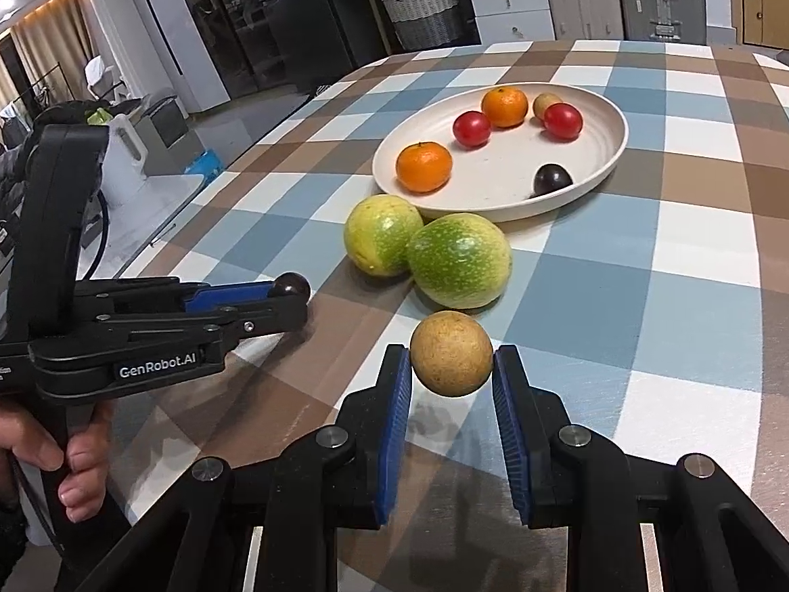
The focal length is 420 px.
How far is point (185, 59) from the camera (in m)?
2.498
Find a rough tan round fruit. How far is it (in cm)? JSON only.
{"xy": [451, 349], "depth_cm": 11.7}
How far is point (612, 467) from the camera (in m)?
0.070
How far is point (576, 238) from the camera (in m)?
0.244
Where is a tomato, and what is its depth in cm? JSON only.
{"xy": [473, 125], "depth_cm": 32.9}
